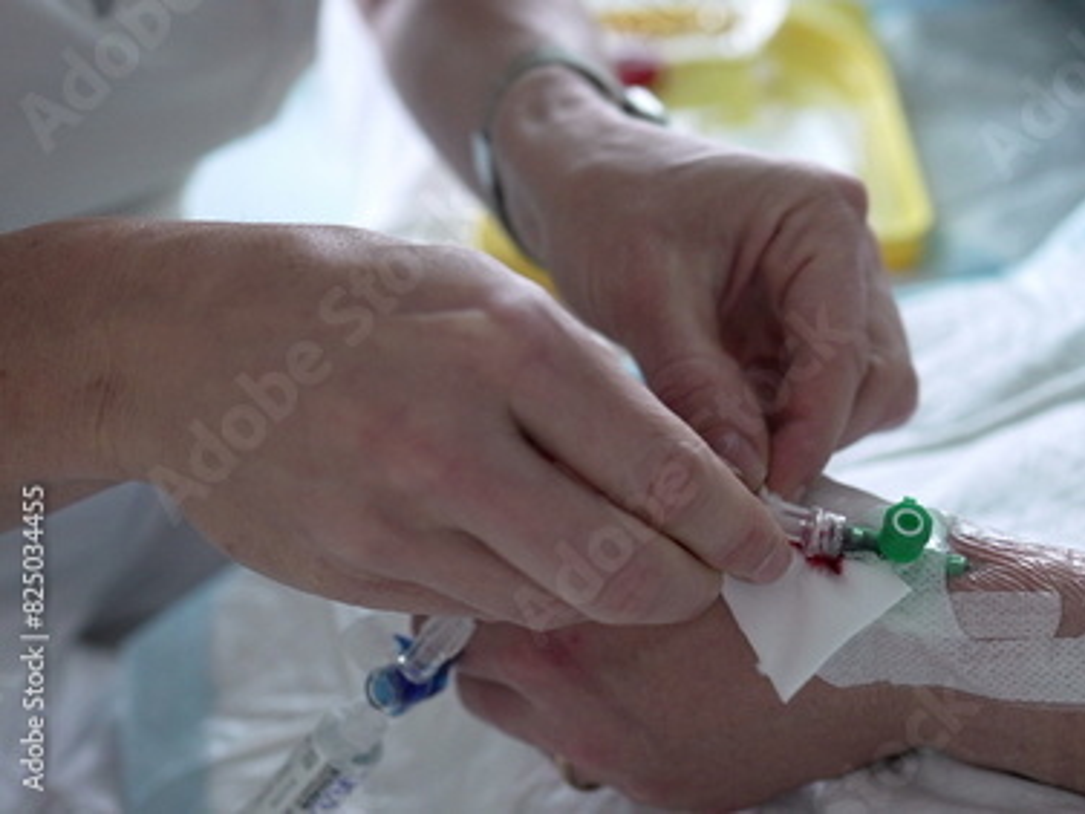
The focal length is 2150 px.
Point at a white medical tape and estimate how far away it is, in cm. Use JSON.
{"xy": [1005, 659], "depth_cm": 48.3}
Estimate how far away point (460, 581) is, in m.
0.447
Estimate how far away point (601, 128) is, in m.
0.582
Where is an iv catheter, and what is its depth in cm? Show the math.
Pixel: (861, 538)
Edge pixels: (777, 521), (965, 558)
Size in the image = sqrt((965 - 777)^2 + (558 - 521)^2) = 192 px
Actual size ≈ 4.3 cm
Distance from the camera = focal length * actual size / size in the image = 2150 * 4.3 / 192 = 48.2 cm
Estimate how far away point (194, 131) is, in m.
0.603
